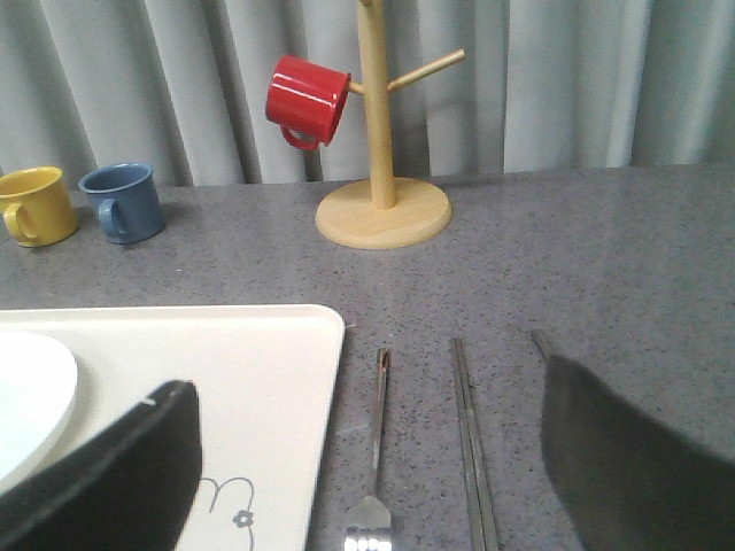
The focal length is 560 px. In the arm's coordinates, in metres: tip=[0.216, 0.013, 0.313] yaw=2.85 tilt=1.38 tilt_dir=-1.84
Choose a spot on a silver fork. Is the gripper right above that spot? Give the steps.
Silver fork: at (369, 517)
Going straight down, the gripper lands: below the image
Offset right in the image ≈ -0.028 m
Offset up in the image ≈ 0.117 m
Image right, in the arm's axes = (cos(yaw), sin(yaw)) = (cos(2.85), sin(2.85)) = (-0.958, 0.287)
Image up, in the arm's axes = (-sin(yaw), cos(yaw)) = (-0.287, -0.958)
Move = offset right · image right + offset up · image up = -0.028 · (-0.958, 0.287) + 0.117 · (-0.287, -0.958) = (-0.007, -0.120) m
New position = tip + move = (0.216, 0.013) + (-0.007, -0.120) = (0.209, -0.107) m
Length of the move = √((-0.007)² + (-0.120)²) = 0.120 m
Lined up (within 0.02 m)? 0.120 ≥ 0.02, so no
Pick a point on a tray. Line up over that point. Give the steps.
Tray: at (261, 364)
Going straight down, the gripper lands: below the image
Offset right in the image ≈ -0.108 m
Offset up in the image ≈ 0.246 m
Image right, in the arm's axes = (cos(yaw), sin(yaw)) = (cos(2.85), sin(2.85)) = (-0.958, 0.287)
Image up, in the arm's axes = (-sin(yaw), cos(yaw)) = (-0.287, -0.958)
Move = offset right · image right + offset up · image up = -0.108 · (-0.958, 0.287) + 0.246 · (-0.287, -0.958) = (0.033, -0.267) m
New position = tip + move = (0.216, 0.013) + (0.033, -0.267) = (0.249, -0.254) m
Length of the move = √(0.033² + (-0.267)²) = 0.269 m
Lined up to begin with (within 0.02 m)? 0.269 ≥ 0.02, so no
